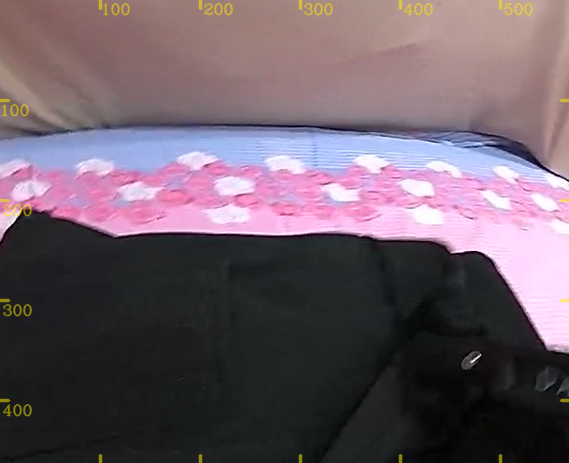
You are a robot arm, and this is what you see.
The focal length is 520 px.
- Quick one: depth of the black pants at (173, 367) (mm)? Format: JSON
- {"estimate_mm": 207}
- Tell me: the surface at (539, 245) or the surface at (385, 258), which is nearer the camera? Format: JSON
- {"estimate": "surface at (385, 258)"}
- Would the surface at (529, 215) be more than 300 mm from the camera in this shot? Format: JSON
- {"estimate": true}
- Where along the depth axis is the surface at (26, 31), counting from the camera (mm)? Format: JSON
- {"estimate_mm": 461}
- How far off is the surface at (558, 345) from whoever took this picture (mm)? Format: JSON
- {"estimate_mm": 355}
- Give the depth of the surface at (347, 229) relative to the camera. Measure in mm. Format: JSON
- {"estimate_mm": 460}
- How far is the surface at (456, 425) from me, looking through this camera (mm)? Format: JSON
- {"estimate_mm": 206}
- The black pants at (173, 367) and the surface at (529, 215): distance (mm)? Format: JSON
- {"estimate_mm": 501}
